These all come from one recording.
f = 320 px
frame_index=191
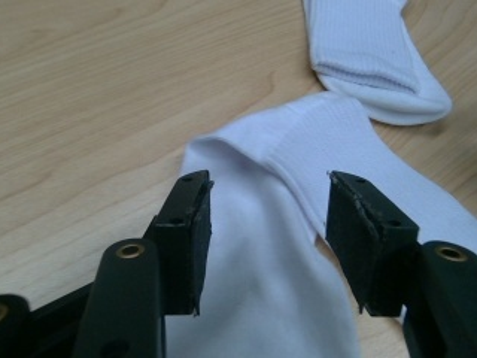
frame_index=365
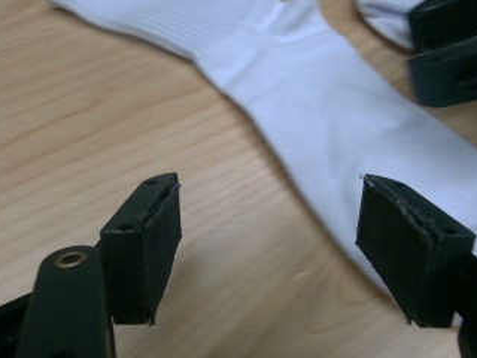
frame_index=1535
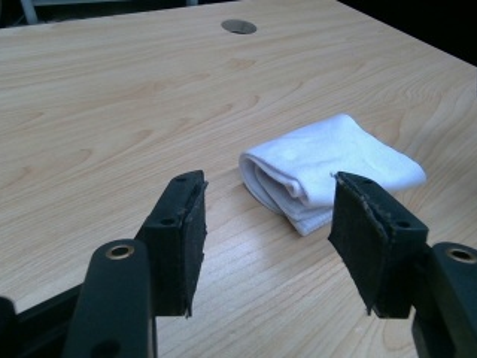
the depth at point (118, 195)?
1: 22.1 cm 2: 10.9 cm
1
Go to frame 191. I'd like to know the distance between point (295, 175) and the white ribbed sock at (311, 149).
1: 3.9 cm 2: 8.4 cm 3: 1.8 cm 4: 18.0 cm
3
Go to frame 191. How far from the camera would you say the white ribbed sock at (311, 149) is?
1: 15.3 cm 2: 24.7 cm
1
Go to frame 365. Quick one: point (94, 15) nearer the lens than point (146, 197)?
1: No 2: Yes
1
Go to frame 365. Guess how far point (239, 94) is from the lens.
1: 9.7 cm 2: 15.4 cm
2
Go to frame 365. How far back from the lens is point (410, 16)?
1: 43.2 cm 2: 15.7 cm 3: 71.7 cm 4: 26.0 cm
2
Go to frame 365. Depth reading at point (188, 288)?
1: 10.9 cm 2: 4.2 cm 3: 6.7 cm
1
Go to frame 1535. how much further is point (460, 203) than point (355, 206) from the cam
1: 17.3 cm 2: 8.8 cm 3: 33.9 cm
1
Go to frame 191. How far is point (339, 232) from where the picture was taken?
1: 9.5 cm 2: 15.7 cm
1
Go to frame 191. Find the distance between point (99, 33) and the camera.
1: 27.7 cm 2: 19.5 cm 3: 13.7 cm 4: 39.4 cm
2
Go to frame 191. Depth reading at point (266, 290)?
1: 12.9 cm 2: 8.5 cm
1
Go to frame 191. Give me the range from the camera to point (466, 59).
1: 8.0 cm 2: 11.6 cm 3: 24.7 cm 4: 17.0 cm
3
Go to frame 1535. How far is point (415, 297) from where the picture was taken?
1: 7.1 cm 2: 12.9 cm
1
